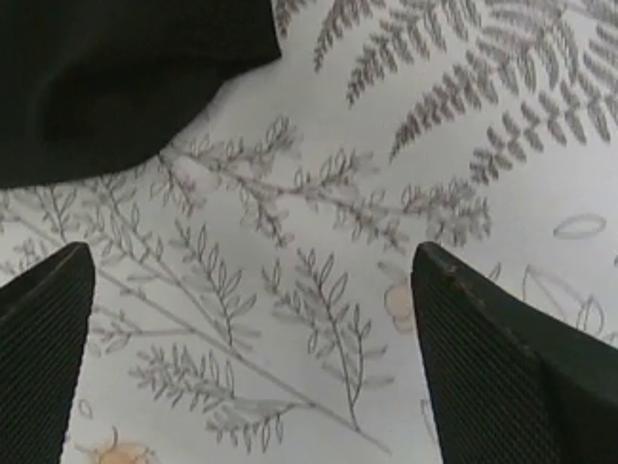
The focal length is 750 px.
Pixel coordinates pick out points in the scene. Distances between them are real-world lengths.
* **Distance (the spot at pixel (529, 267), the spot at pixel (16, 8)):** 14.4 cm
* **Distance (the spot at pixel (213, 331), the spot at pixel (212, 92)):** 6.9 cm
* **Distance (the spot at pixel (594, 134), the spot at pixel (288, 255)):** 8.5 cm
